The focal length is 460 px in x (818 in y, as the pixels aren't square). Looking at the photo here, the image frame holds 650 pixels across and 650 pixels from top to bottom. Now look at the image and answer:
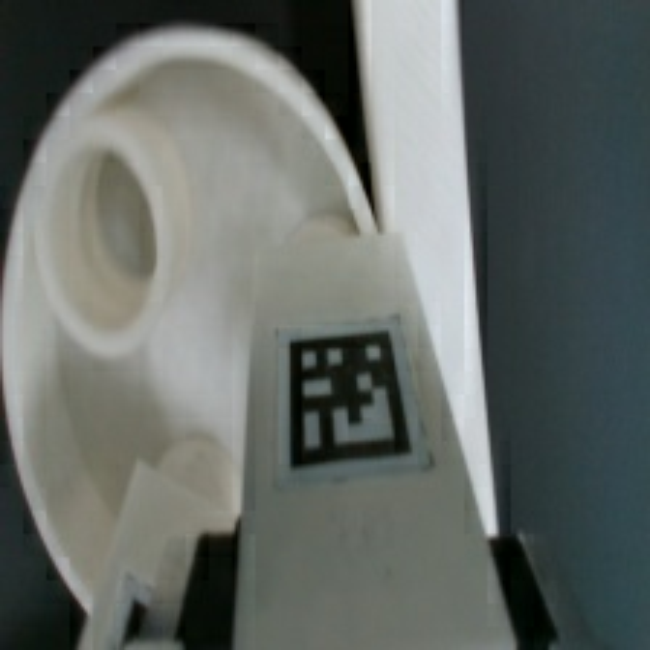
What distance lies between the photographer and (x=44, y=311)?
128mm

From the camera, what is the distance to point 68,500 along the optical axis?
0.432 feet

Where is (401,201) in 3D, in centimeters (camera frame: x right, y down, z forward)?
(1.8, -1.6, 11.1)

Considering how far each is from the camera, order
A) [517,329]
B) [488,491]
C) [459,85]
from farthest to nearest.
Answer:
[517,329] → [488,491] → [459,85]

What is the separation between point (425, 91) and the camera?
0.11 metres

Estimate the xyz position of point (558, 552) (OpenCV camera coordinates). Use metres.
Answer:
(0.084, 0.048, 0.169)

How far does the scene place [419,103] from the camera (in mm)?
107

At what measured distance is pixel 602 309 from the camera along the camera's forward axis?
0.494 ft

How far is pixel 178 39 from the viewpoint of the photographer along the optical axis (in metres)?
0.12

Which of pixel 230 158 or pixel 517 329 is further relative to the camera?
pixel 517 329

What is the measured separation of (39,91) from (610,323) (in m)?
0.18

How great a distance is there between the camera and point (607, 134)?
0.459 ft

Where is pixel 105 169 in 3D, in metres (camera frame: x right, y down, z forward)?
(-0.065, -0.024, 0.133)

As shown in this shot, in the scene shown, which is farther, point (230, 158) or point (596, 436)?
point (596, 436)

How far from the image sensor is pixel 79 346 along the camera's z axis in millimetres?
135

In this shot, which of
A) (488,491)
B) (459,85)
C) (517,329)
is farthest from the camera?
(517,329)

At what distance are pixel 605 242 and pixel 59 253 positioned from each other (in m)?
0.16

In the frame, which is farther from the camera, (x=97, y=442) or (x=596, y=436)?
(x=596, y=436)

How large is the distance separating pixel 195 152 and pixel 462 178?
0.242 feet

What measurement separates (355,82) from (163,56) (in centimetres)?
5.3

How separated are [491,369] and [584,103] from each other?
54mm

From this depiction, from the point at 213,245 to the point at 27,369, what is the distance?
0.173ft

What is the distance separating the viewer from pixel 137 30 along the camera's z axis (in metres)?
0.13
